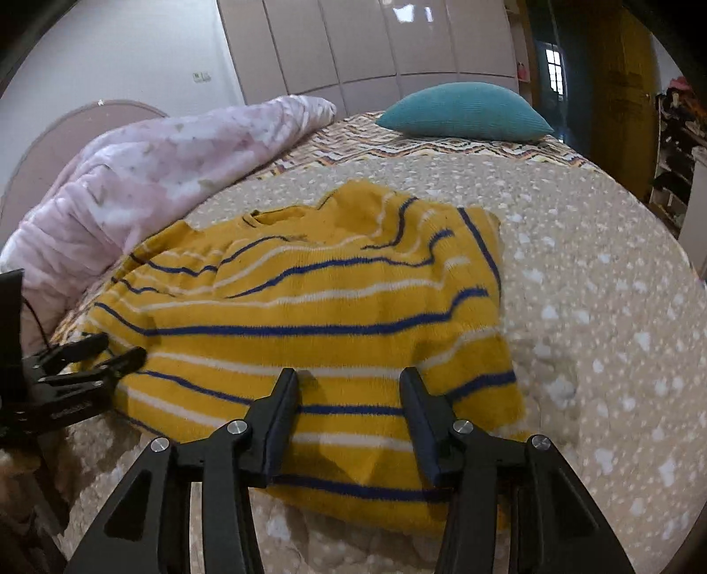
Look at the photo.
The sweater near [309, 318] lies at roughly 14 cm from the camera.
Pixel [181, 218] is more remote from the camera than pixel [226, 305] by 34 cm.
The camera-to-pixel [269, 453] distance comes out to 7 cm.
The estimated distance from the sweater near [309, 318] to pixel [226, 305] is 6 cm.
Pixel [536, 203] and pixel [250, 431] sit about 32 cm from each other.
